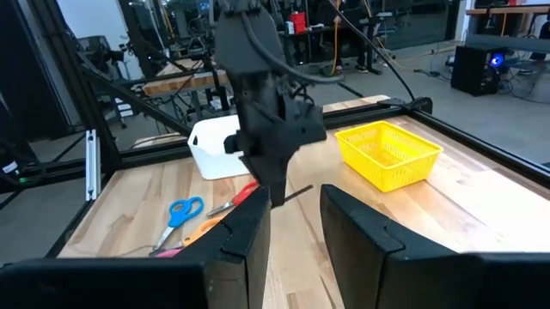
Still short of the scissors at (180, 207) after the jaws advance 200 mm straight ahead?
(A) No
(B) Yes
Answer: B
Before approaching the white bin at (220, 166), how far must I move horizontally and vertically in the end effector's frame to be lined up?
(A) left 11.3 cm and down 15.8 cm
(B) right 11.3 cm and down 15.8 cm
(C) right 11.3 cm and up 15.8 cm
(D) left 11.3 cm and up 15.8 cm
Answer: A
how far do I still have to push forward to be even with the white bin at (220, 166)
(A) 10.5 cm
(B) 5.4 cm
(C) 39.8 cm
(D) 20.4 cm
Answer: C
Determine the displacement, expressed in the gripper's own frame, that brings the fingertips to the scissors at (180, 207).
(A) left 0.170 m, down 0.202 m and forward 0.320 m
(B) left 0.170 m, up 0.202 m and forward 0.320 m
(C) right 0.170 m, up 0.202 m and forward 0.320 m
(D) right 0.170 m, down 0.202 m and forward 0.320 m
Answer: A
